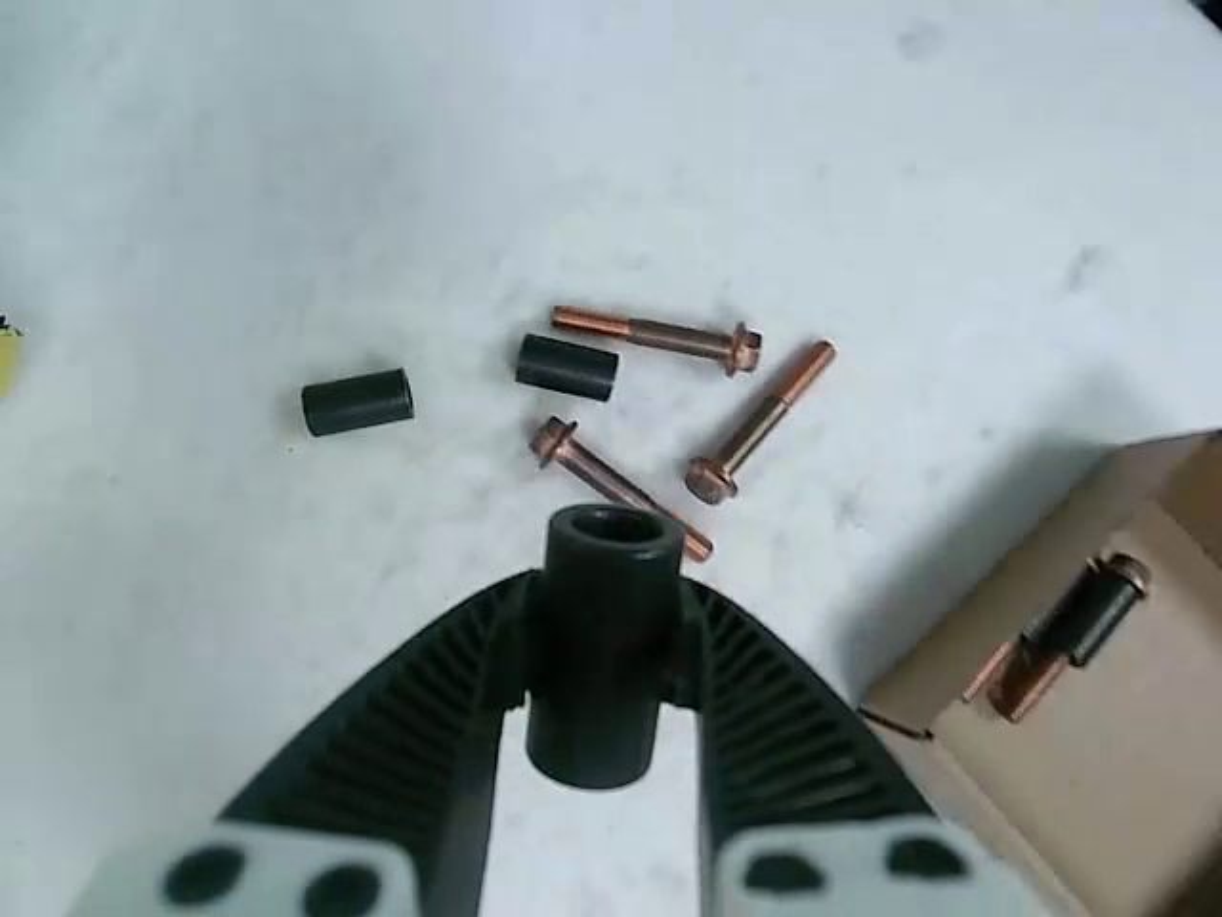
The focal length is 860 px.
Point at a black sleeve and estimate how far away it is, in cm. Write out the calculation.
Pixel: (606, 660)
Edges: (598, 790), (626, 507)
Size in the image = √((626 − 598)² + (790 − 507)²) = 284 px
Real size ≈ 4.1 cm
Depth = focal length × real size ÷ size in the image = 860 × 4.1 ÷ 284 = 12.4 cm
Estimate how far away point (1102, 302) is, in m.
0.32
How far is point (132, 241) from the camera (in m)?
0.28
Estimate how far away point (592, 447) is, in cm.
29.5
